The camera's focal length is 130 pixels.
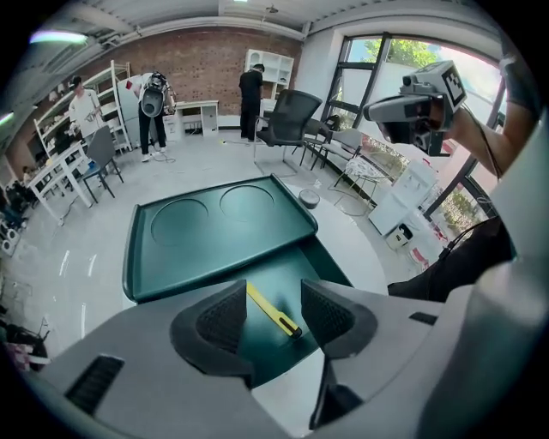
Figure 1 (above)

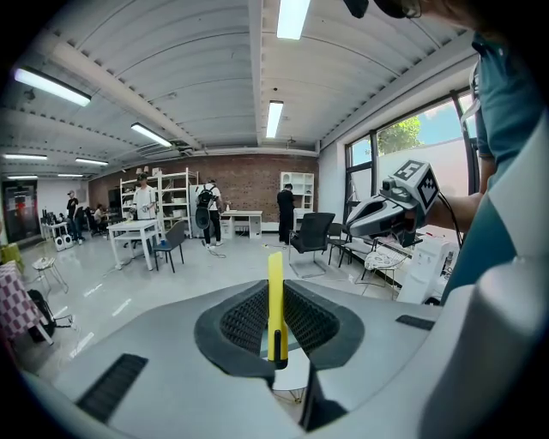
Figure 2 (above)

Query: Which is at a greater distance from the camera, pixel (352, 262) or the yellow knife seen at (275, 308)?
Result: pixel (352, 262)
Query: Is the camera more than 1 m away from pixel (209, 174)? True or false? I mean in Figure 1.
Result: True.
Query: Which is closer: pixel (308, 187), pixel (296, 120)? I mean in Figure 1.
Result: pixel (296, 120)
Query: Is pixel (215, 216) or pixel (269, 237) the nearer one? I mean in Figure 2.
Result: pixel (215, 216)
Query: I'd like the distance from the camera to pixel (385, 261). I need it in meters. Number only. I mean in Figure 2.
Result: 1.34
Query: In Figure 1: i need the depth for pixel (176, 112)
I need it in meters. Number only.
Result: 1.91
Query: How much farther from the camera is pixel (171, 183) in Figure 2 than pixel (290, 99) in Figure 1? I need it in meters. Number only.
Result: 2.84
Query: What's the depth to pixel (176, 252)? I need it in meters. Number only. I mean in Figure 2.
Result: 2.58
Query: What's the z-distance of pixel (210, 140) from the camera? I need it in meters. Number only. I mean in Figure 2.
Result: 3.56
